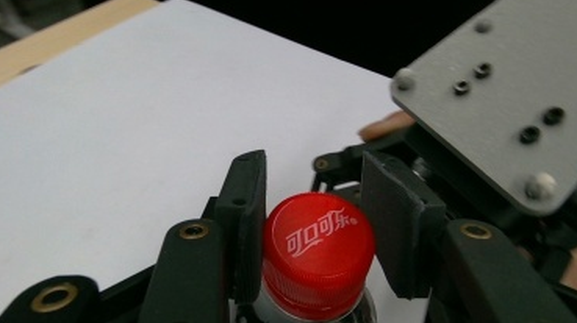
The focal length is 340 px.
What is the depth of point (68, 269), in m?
0.264
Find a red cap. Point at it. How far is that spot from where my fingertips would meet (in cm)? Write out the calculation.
Where the fingertips would meet: pixel (321, 182), depth: about 11.2 cm
Red cap: pixel (319, 234), depth: about 9.1 cm
Ahead = object depth - fingertip depth = 9.1 - 11.2 = -2.1 cm
Right of the fingertips: about -0.2 cm
Down from the fingertips: about 1.4 cm
Total distance = sqrt(ahead^2 + right^2 + down^2) = sqrt((-2.1)^2 + (-0.2)^2 + 1.4^2) = 2.5 cm
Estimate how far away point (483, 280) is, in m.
0.060
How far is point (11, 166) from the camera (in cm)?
31.1
